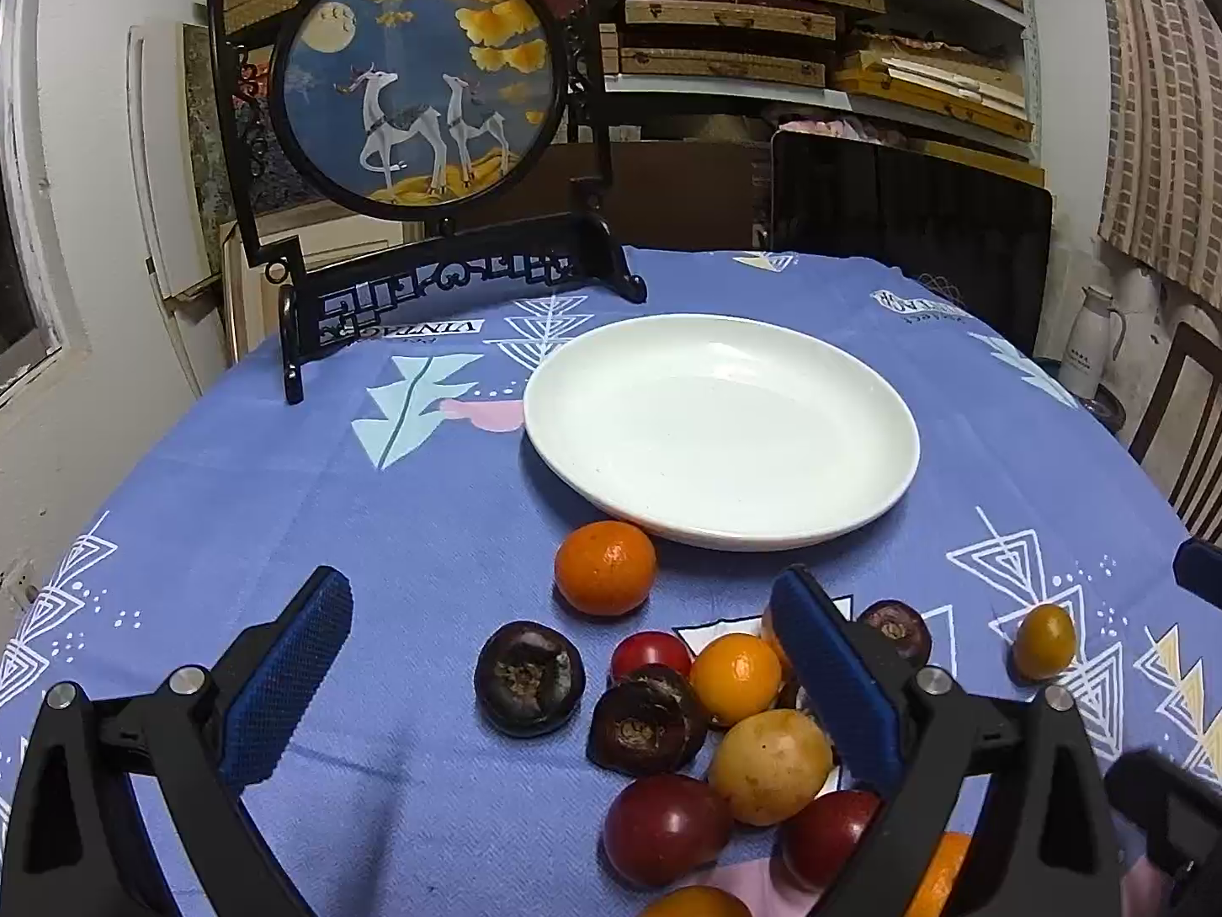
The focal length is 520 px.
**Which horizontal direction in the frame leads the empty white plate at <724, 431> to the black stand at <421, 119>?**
left

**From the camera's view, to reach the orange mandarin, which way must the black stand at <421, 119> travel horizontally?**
right

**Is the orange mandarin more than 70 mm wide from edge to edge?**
no

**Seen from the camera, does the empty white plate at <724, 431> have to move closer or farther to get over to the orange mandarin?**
closer

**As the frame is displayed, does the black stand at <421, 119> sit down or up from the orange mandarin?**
up

